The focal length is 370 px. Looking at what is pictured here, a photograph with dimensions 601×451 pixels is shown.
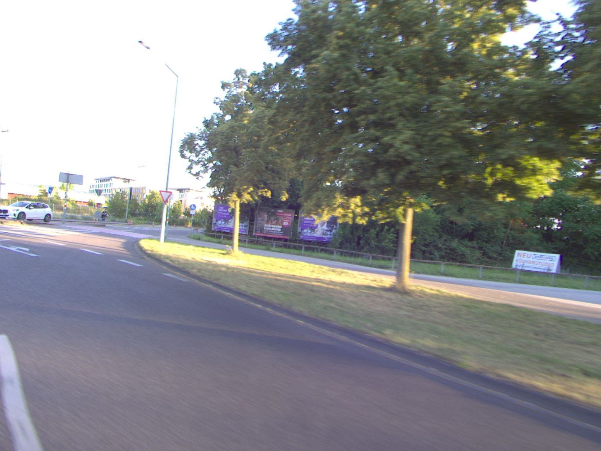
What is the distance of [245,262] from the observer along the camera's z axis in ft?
54.2

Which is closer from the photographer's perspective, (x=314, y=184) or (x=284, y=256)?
(x=314, y=184)

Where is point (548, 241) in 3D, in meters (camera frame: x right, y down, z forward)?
(25.21, 1.57, 38.38)

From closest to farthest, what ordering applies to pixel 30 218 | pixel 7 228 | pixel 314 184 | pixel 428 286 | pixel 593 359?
pixel 593 359
pixel 314 184
pixel 428 286
pixel 7 228
pixel 30 218

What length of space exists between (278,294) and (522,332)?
221 inches

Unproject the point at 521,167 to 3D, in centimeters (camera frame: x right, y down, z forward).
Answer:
(519, -131, 889)

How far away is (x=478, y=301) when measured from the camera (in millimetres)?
12456

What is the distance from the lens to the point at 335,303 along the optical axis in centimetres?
840

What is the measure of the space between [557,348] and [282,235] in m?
28.7

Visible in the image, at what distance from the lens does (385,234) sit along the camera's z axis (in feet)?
96.8

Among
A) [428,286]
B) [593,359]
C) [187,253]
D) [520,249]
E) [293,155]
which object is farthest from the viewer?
[520,249]

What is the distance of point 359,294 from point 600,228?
34.5m

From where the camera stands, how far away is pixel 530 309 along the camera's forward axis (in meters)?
11.6

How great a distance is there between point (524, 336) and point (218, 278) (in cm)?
718

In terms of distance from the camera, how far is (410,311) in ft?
30.8

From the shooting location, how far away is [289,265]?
17.3 metres

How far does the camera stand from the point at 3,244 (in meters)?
12.5

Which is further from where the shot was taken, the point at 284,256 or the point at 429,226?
the point at 429,226

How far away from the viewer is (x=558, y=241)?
1442 inches

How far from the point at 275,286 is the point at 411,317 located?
3.51 m

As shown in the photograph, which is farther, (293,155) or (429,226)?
(429,226)

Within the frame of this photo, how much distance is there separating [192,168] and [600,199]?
15.9 metres

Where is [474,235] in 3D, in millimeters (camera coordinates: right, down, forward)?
(16788, 989, 36186)
